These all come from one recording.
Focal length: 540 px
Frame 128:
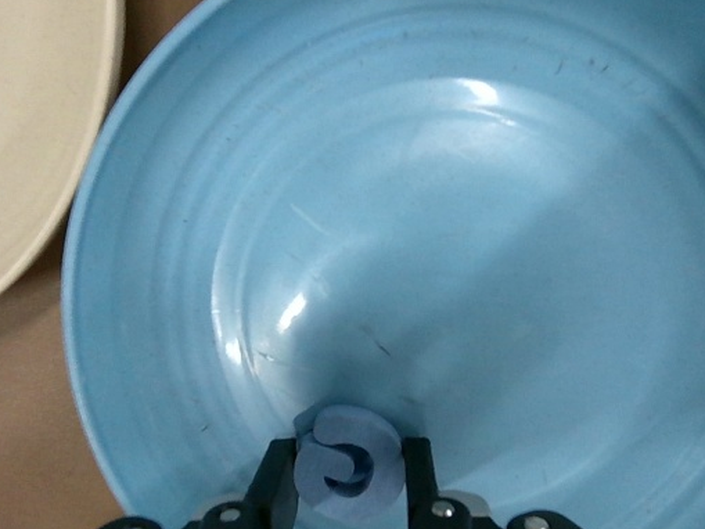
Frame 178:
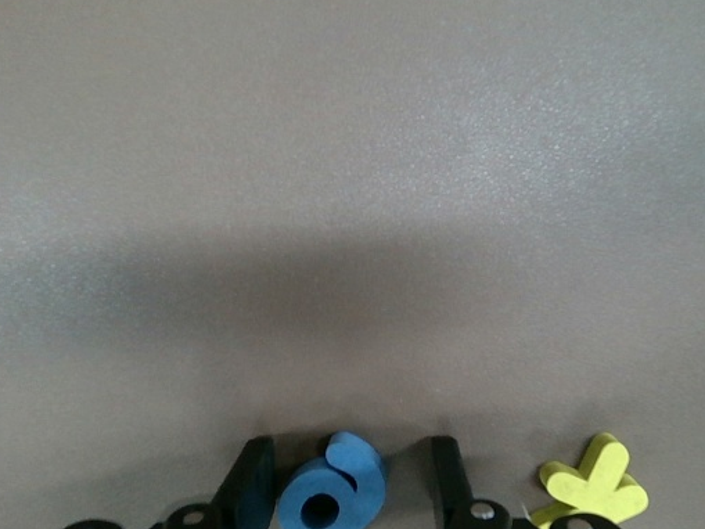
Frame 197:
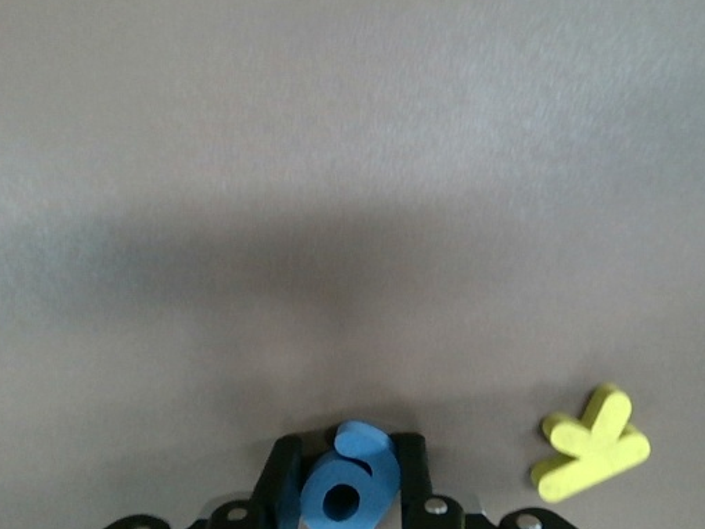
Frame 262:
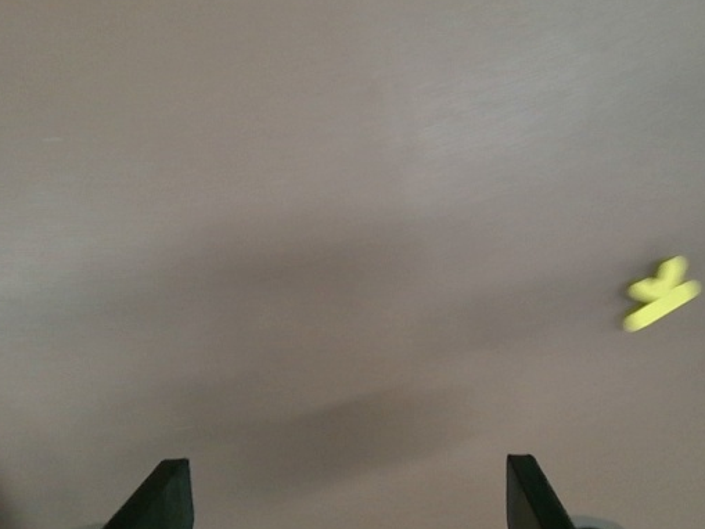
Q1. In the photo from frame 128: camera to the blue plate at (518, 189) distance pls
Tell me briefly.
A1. About 14.1 cm.

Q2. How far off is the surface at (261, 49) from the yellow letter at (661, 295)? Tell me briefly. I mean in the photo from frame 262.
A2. 21.4 cm or so.

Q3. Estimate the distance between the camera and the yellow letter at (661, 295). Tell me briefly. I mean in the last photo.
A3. Approximately 24.0 cm.

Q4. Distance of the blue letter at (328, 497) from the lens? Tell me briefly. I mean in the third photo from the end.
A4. It's 15.0 cm away.

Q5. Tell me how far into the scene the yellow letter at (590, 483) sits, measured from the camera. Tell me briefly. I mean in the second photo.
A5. That's 14.2 cm.

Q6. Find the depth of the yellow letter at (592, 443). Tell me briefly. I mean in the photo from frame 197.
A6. It's about 14.4 cm away.

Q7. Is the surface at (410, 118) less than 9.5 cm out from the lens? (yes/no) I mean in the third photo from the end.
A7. no

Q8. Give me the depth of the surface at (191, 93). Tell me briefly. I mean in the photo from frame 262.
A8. Looks like 24.4 cm.

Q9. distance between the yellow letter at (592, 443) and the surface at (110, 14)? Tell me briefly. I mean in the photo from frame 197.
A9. Straight line: 17.3 cm.

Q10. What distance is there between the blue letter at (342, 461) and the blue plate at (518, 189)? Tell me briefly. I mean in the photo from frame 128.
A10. 9.1 cm

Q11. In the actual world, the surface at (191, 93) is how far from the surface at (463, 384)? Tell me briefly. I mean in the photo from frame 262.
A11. ~18.4 cm

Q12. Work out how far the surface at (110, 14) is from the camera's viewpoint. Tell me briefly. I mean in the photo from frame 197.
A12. It's about 14.3 cm away.

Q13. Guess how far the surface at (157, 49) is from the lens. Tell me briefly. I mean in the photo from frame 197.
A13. About 14.4 cm.

